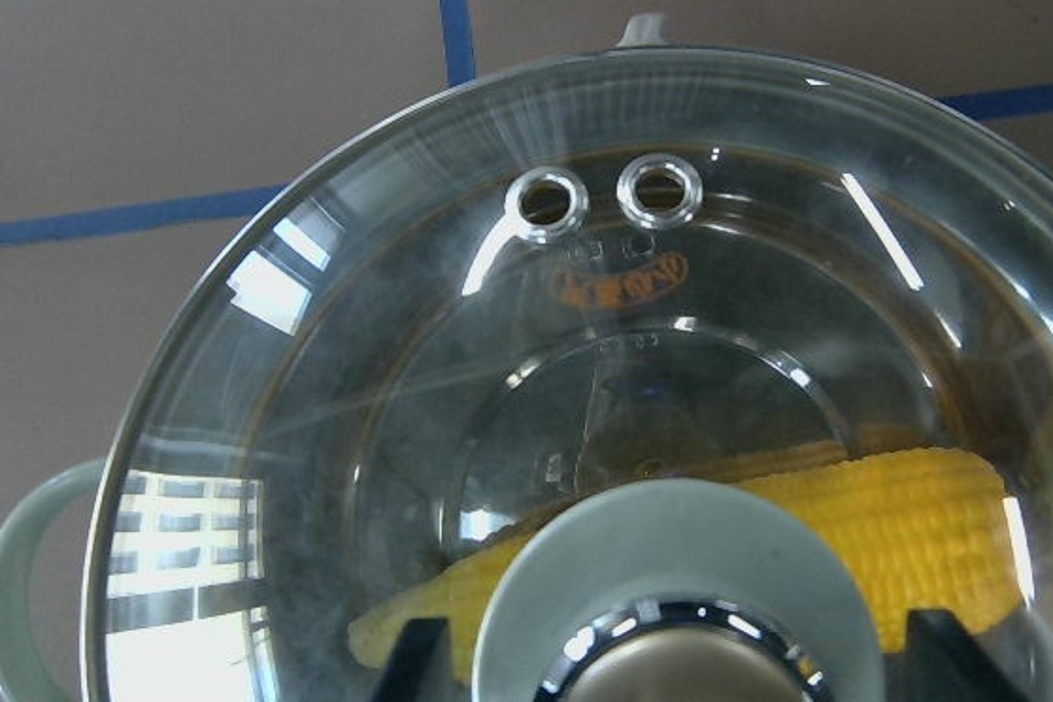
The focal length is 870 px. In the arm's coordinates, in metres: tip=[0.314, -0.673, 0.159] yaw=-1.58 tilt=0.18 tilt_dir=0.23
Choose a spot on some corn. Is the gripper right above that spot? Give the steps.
Corn: at (912, 519)
Where the gripper would land: (674, 643)
Offset right in the picture ≈ 0.062 m
Offset up in the picture ≈ 0.013 m
Picture right, in the arm's axes = (cos(yaw), sin(yaw)) = (cos(-1.58), sin(-1.58)) = (-0.009, -1.000)
Picture up, in the arm's axes = (-sin(yaw), cos(yaw)) = (1.000, -0.009)
Move = offset right × picture right + offset up × picture up = 0.062 × (-0.009, -1.000) + 0.013 × (1.000, -0.009) = (0.012, -0.062) m
Target = tip + move = (0.314, -0.673) + (0.012, -0.062) = (0.326, -0.735) m
Length of the move = √(0.012² + (-0.062)²) = 0.063 m
Lined up (within 0.02 m)? 0.063 ≥ 0.02, so no
